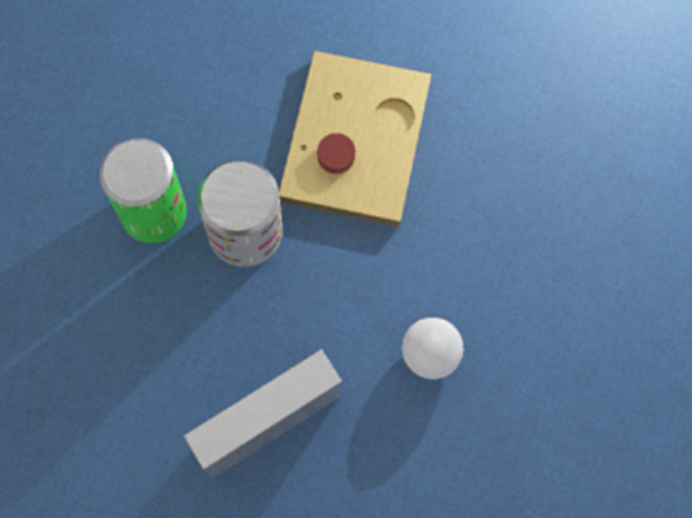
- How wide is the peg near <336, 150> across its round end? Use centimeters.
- 3.8 cm
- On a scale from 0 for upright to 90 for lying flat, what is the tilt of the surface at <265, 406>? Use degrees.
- 90°
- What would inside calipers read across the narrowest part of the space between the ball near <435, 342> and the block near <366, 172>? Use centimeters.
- 10.3 cm
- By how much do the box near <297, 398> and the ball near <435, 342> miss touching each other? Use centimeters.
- 6.8 cm
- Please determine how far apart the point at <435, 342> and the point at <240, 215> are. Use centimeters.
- 21.2 cm
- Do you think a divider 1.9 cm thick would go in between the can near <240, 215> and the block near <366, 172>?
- no
